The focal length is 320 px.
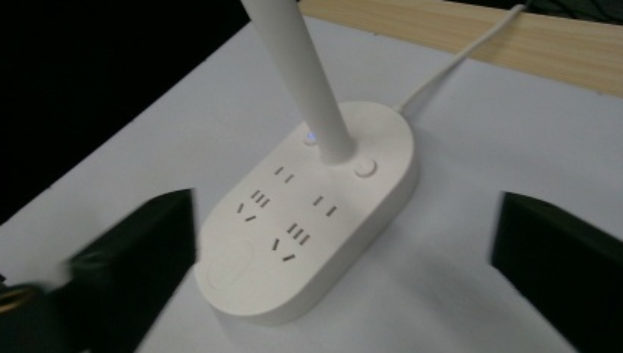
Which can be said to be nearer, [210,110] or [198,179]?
[198,179]

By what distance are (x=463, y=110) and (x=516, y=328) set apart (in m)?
0.154

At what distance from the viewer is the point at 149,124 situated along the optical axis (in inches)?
16.10

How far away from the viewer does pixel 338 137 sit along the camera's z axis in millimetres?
205

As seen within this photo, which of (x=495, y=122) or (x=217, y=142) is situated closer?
(x=495, y=122)

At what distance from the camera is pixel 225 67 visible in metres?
0.418

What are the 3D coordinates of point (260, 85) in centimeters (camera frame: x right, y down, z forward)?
(-5.7, -10.2, 36.4)

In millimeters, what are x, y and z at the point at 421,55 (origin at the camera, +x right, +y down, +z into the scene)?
(102, -112, 299)

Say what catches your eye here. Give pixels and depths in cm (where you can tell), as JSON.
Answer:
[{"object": "white cable", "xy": [460, 58]}, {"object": "white stem", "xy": [296, 69], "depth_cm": 16.2}, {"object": "bench", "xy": [479, 32]}]

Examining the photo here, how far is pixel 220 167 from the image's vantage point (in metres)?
0.312

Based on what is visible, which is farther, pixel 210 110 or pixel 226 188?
pixel 210 110

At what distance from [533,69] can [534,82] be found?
0.043 m

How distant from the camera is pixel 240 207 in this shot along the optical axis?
23.2cm

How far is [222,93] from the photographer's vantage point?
386mm

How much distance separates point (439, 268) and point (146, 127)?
0.378m

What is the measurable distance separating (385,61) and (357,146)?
13.2 cm

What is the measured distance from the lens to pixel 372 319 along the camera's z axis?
0.615 ft

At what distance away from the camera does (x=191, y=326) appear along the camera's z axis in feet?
0.746
